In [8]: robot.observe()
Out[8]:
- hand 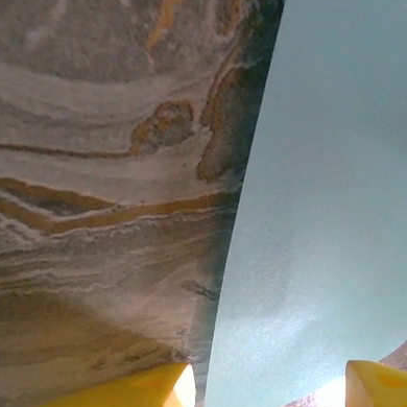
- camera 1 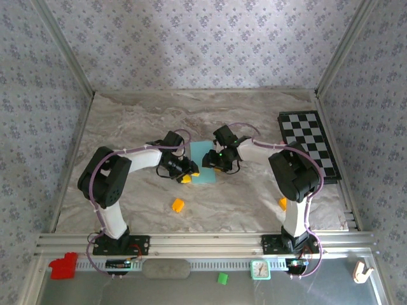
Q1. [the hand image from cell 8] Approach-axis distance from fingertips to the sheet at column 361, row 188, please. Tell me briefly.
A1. About 1.9 cm, forward only.

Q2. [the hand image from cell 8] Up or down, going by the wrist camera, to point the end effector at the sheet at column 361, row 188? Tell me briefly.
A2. Up, toward the sheet at column 361, row 188.

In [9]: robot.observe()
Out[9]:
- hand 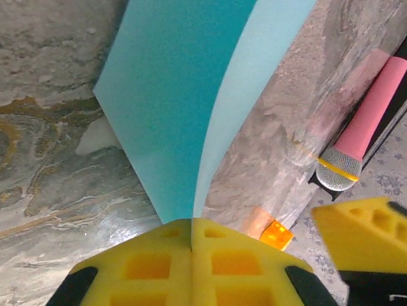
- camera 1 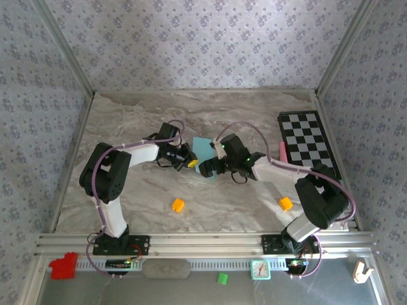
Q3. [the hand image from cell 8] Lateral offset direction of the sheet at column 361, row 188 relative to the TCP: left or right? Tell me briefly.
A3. Right, as far as I can tell.

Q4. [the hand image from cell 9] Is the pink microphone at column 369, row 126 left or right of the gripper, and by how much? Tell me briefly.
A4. 22.1 cm right or so.

